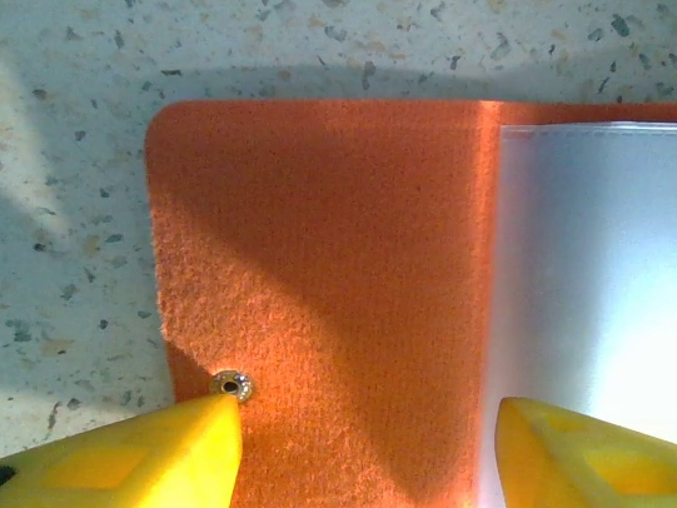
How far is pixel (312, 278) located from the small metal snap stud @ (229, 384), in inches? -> 1.0 in.
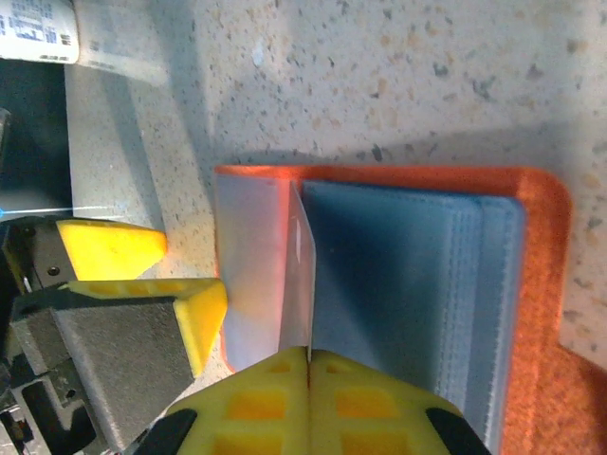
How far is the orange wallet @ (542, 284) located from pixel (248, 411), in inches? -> 2.5 in.
